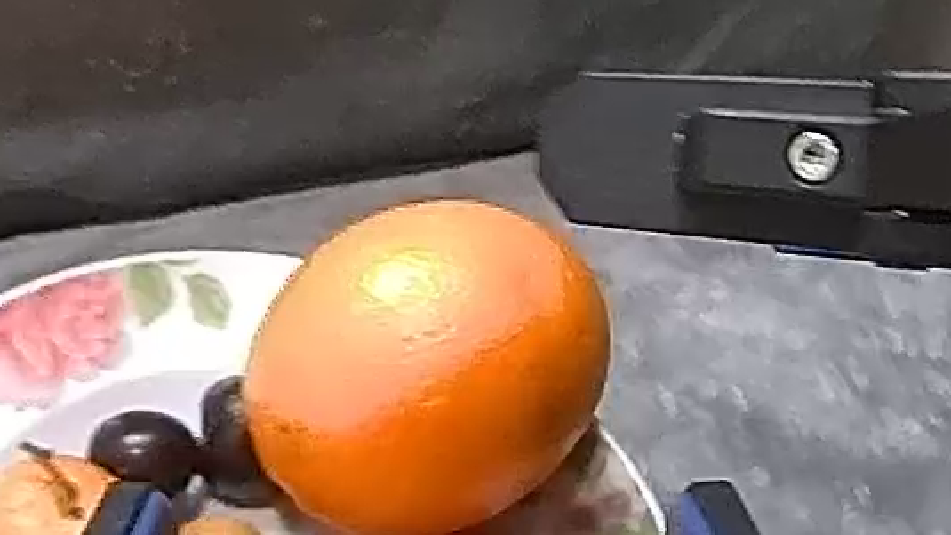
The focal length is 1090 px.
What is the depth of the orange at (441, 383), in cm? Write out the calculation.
True size ≈ 6.3 cm
Edges: (312, 254), (541, 483)
Apparent size = sqrt((541 - 312)^2 + (483 - 254)^2) = 324 px
Depth = focal length * true size / apparent size = 1090 * 6.3 / 324 = 21.2 cm
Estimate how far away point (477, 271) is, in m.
0.206
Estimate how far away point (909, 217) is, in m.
0.109
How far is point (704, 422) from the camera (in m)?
0.295
